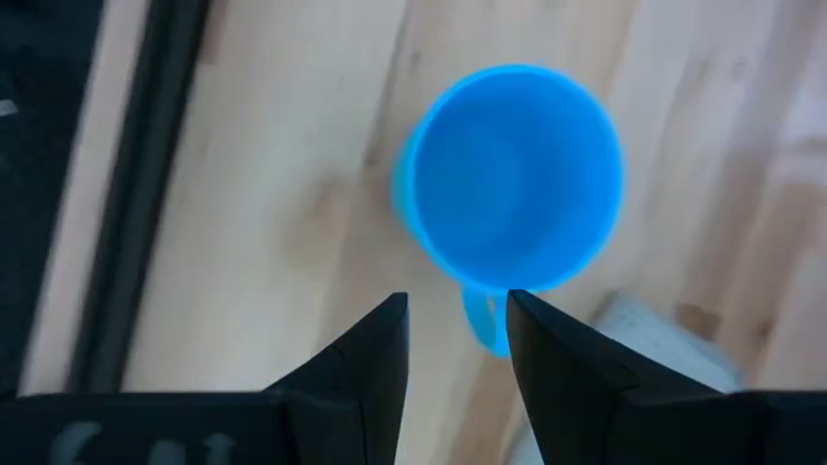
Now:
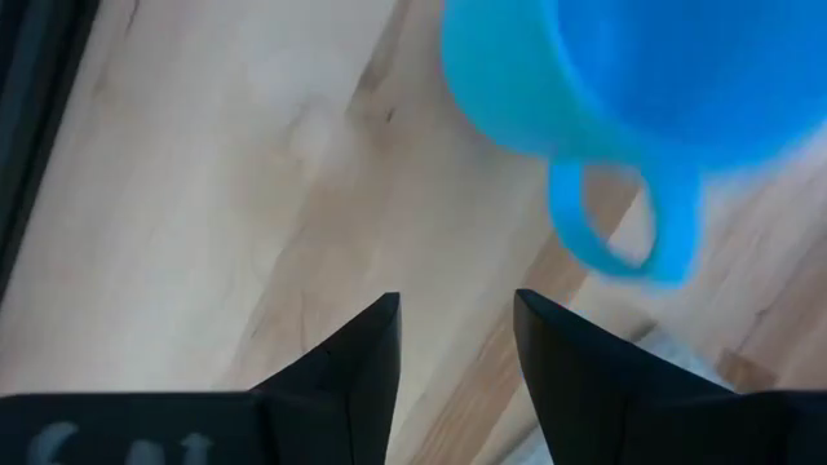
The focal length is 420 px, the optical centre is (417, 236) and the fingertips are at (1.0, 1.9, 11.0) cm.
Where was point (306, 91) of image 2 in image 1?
[324, 172]
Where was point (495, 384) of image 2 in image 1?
[503, 387]
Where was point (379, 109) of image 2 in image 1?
[380, 174]
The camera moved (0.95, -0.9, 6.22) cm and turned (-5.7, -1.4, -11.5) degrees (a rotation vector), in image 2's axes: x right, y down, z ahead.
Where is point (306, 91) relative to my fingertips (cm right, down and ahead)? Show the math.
In image 1: (324, 172)
Lens distortion: small
Without the rotation = (324, 172) rotated by (5.7, 1.4, 11.5) degrees = (352, 112)
Disparity in x = 352 − 306 = 46 px
Pixels from centre = 352 − 417 = -65 px
Depth = (focal length × move right − pixels from centre × move ahead) / disparity = (420 × 0.95 − (-65) × 6.22) / 46 = (399 − (-404.3)) / 46 = 803.3 / 46 = 17.5 cm
Right of the camera = (x − centre x) × depth / focal length = (306 − 417) × 17.5 / 420 = -4.6 cm
Down from the camera = (y − centre y) × depth / focal length = (91 − 236) × 17.5 / 420 = -6.0 cm
From the fingertips = (right, down, depth) − fingertips = (-4.6, -6.0, 17.5) − (1.0, 1.9, 11.0) = (-5.6, -7.9, 6.5) cm
Between the fingers? no
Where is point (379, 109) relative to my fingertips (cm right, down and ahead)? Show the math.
In image 1: (380, 174)
Lens distortion: small
Without the rotation = (380, 174) rotated by (5.7, 1.4, 11.5) degrees = (407, 126)
Disparity in x = 407 − 379 = 28 px
Pixels from centre = 407 − 417 = -10 px
Depth = (focal length × move right − pixels from centre × move ahead) / disparity = (420 × 0.95 − (-10) × 6.22) / 28 = (399 − (-62.2)) / 28 = 461.2 / 28 = 16.5 cm
Right of the camera = (x − centre x) × depth / focal length = (379 − 417) × 16.5 / 420 = -1.5 cm
Down from the camera = (y − centre y) × depth / focal length = (109 − 236) × 16.5 / 420 = -5.0 cm
From the fingertips = (right, down, depth) − fingertips = (-1.5, -5.0, 16.5) − (1.0, 1.9, 11.0) = (-2.5, -6.9, 5.5) cm
Between the fingers? no
